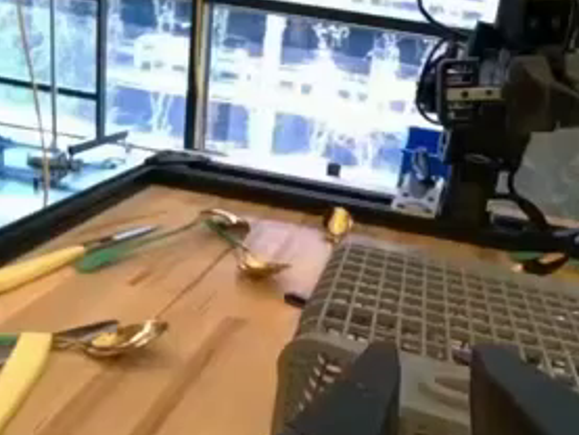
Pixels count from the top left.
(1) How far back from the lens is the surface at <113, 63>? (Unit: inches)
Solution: 142.7
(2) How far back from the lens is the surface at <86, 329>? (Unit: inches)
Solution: 18.5
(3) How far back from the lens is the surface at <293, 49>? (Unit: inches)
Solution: 136.3
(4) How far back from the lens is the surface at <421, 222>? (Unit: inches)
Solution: 29.4
